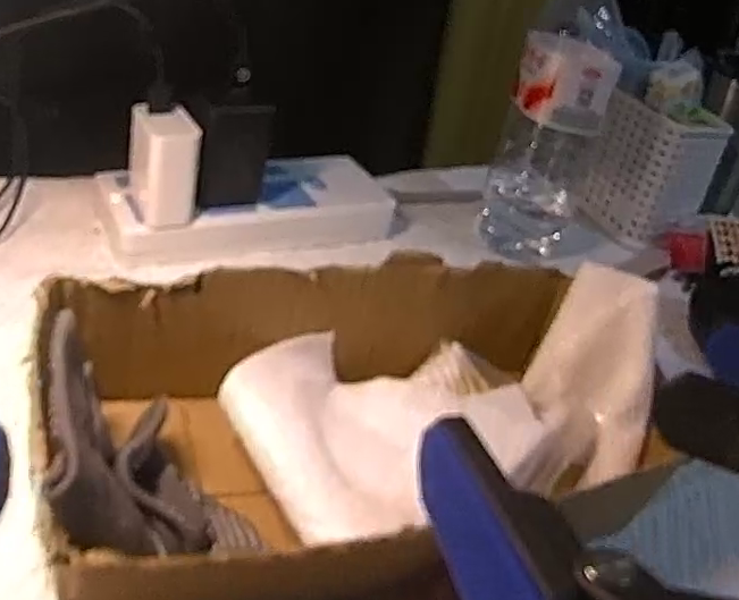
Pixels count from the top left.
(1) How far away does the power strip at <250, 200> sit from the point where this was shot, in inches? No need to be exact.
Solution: 16 inches.
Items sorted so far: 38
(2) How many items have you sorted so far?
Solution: 38 items
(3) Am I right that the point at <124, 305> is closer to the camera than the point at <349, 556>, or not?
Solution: No.
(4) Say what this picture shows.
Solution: A blue and black gripper is over an open cardboard box of grey and white soft items, with a power strip, a plastic bottle and a white basket behind it.
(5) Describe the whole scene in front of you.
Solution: An open cardboard box with rough, torn edges sits on a white surface, holding a grey fabric item and some crumpled white material. Behind it are a white power strip with a white and a black plug-in adapter, a clear plastic bottle, and a white perforated basket holding assorted items. Blue and black gripper parts reach in from the lower right, and the background is mostly dark.
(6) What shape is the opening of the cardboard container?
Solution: Roughly rectangular
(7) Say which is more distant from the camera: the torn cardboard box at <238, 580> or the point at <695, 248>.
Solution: The point at <695, 248>.
